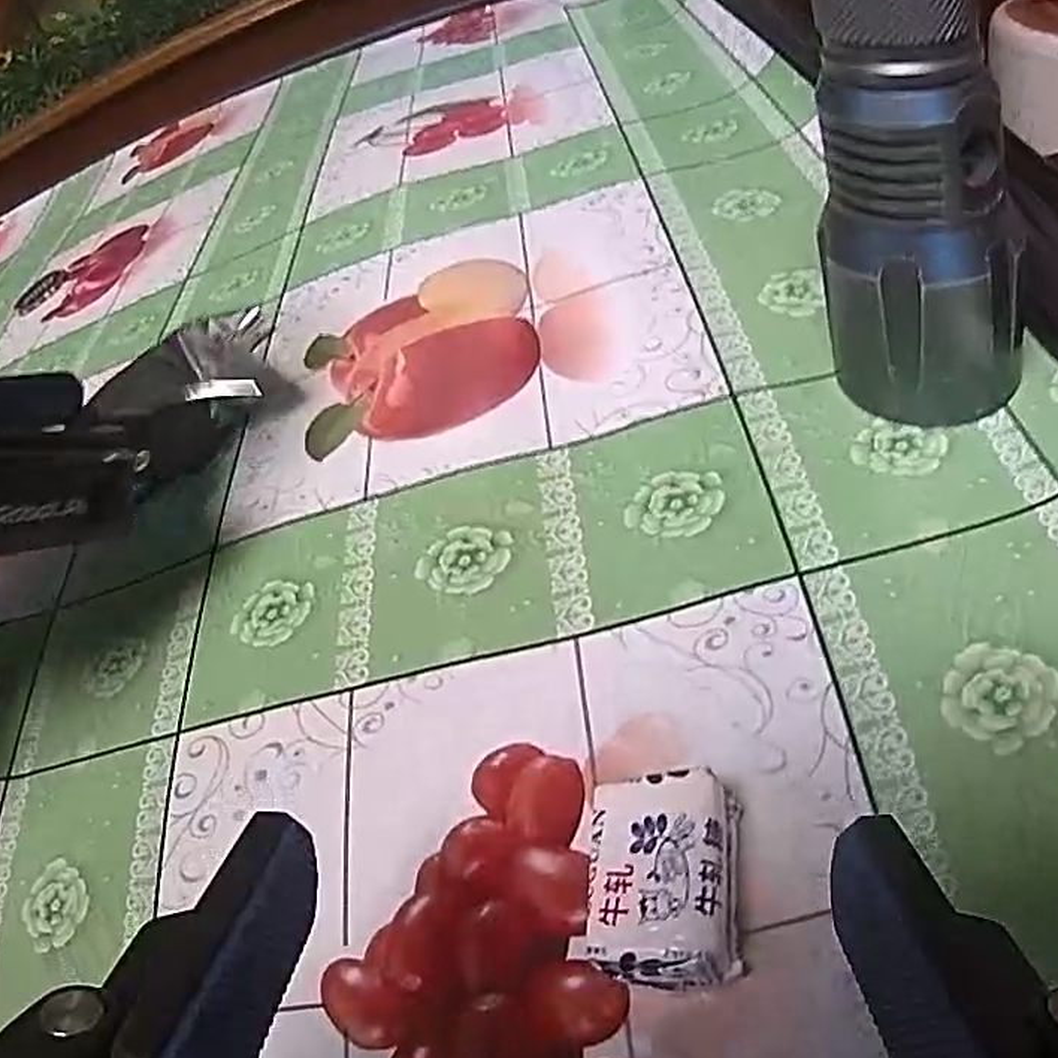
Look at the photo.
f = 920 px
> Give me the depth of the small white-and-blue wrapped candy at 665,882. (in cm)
I'd estimate 13.2 centimeters.
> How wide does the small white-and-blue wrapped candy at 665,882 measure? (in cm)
2.2 centimeters or so.
